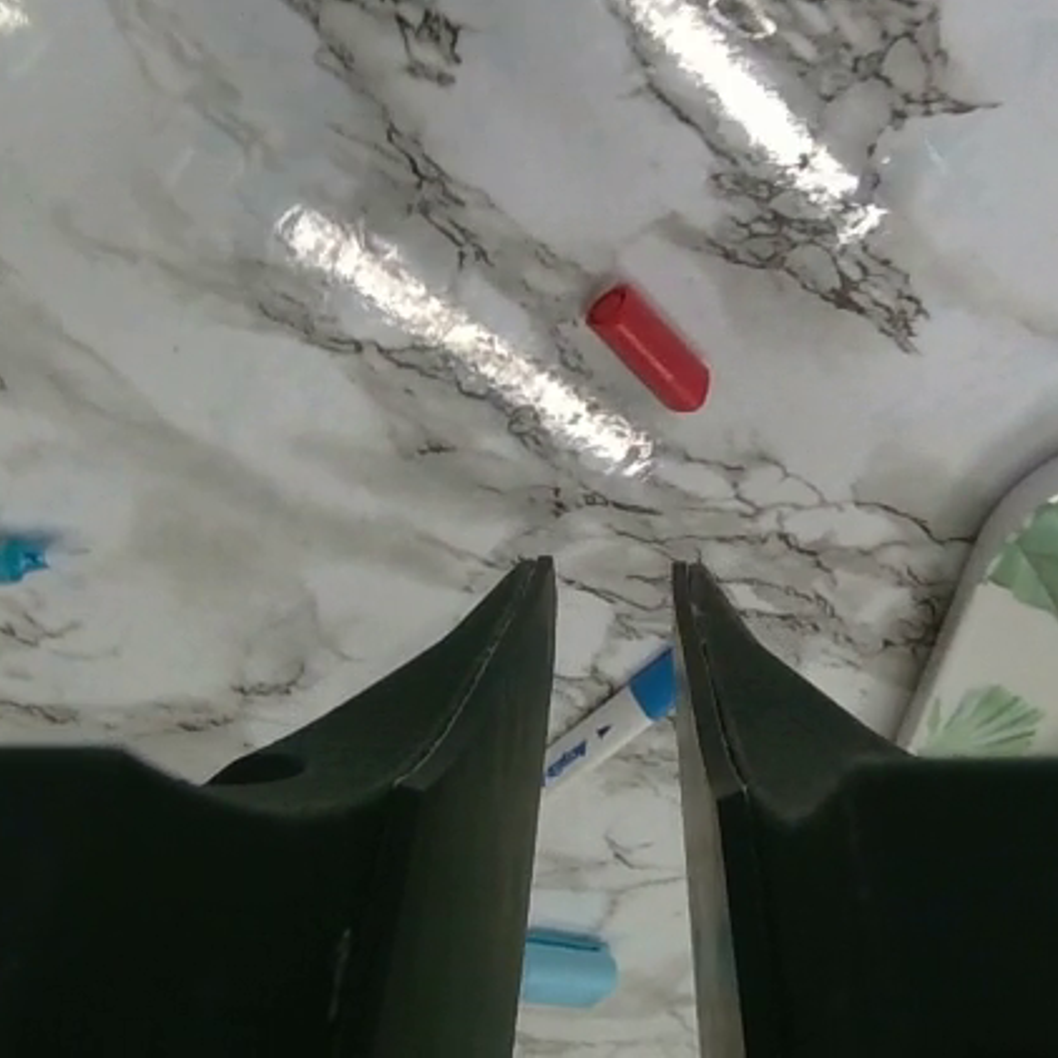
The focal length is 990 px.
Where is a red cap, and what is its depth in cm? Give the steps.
Pixel: (647, 348)
Edge pixels: (600, 292), (705, 404)
Size in pixels = sqrt((705 - 600)^2 + (404 - 292)^2) = 154 px
True size ≈ 3.4 cm
Depth = focal length * true size / size in pixels = 990 * 3.4 / 154 = 21.9 cm
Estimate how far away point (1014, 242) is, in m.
0.224
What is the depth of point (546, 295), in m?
0.203
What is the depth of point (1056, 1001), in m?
0.030
